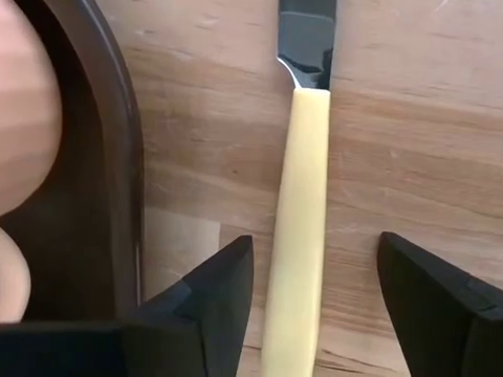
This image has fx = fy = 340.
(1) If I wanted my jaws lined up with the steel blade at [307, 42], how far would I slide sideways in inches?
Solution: 0.2 inches left
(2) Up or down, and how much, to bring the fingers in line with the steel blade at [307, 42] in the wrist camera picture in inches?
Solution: 2.4 inches up
